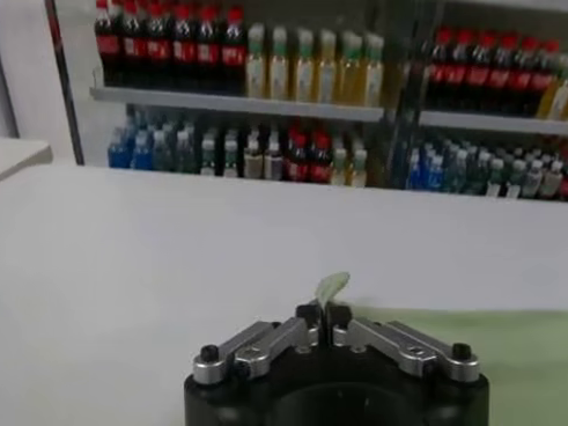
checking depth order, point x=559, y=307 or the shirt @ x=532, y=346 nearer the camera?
The shirt @ x=532, y=346

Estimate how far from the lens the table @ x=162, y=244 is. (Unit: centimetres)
31.6 cm

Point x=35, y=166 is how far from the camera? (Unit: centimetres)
43.6 cm

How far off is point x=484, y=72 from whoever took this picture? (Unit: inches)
46.0 in

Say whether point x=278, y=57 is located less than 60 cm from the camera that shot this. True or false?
False

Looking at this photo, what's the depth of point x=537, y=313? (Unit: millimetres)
271 mm

